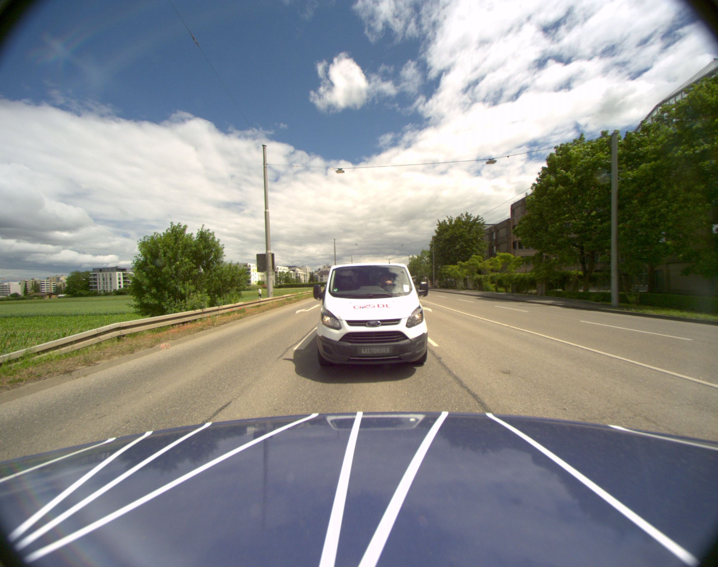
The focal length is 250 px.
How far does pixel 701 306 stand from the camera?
512 inches

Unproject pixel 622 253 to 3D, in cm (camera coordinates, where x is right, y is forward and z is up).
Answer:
(1574, 1517, 198)

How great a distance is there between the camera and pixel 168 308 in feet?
27.5

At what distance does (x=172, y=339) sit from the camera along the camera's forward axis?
22.7 feet

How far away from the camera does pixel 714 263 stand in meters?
11.1

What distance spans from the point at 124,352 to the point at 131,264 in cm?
343

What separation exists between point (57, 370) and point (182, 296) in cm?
409

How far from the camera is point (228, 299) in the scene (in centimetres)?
1135

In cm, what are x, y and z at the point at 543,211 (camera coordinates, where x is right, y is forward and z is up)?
(1464, 2015, 598)

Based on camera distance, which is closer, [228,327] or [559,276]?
[228,327]

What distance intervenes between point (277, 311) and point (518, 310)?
13193 millimetres

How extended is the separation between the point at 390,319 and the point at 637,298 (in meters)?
20.3

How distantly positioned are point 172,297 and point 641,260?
942 inches

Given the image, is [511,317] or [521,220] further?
[521,220]

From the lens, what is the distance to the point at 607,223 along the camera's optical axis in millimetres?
16431

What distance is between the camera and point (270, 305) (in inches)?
599

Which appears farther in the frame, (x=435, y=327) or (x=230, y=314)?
(x=230, y=314)

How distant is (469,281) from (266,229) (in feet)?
116

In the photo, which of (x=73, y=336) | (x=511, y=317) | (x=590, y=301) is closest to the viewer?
(x=511, y=317)

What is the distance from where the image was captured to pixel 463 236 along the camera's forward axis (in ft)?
157

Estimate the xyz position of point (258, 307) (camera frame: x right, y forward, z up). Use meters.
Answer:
(-5.53, 13.68, -1.13)

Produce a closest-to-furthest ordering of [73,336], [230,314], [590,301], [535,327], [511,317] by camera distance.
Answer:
[535,327], [230,314], [511,317], [73,336], [590,301]

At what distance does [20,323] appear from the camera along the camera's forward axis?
73.8 ft
